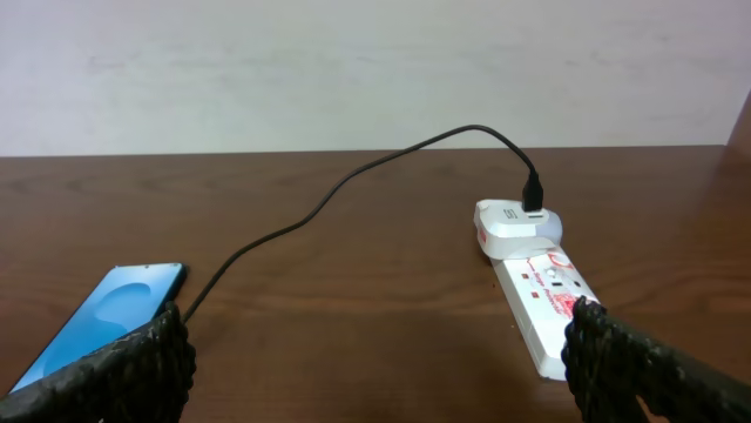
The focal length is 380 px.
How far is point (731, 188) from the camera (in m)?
0.476
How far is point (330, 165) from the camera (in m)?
0.581
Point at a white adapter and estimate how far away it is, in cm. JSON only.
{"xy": [543, 286], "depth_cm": 30.7}
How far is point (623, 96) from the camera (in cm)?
57.5
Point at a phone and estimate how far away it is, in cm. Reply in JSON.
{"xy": [136, 288], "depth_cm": 34.9}
